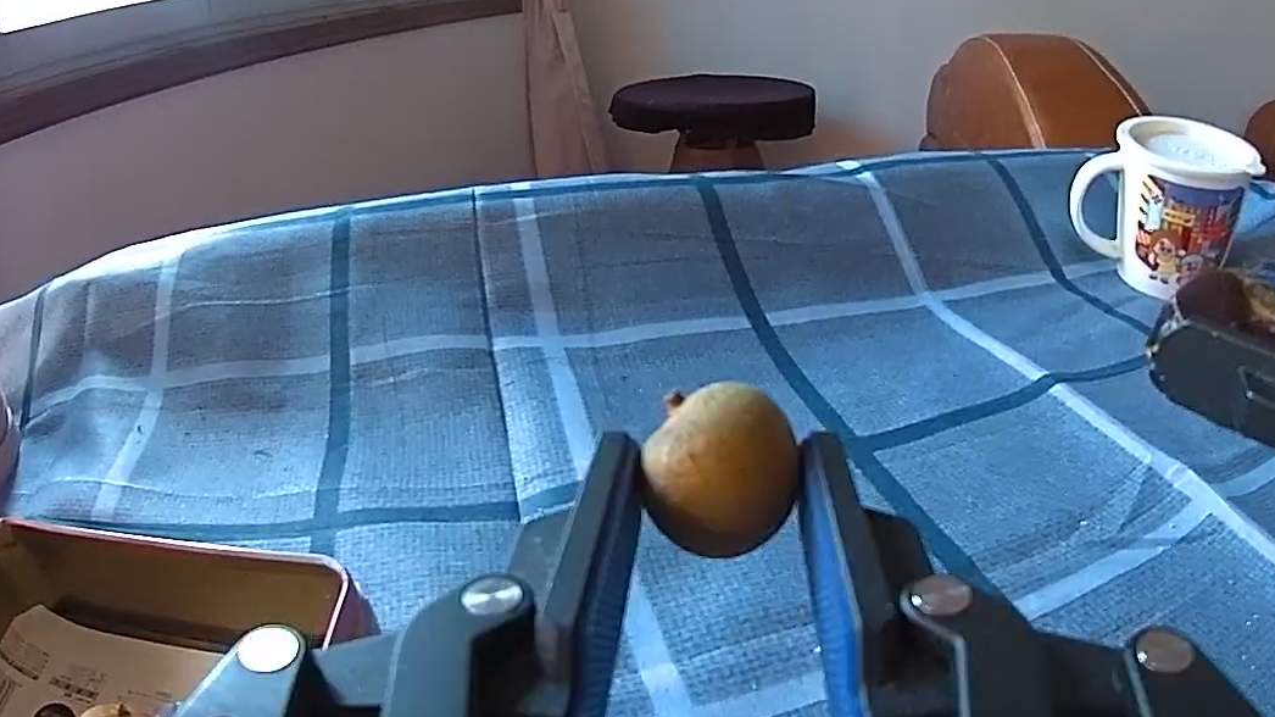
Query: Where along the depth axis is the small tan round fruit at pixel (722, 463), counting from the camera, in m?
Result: 0.11 m
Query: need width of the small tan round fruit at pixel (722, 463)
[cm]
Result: 2 cm
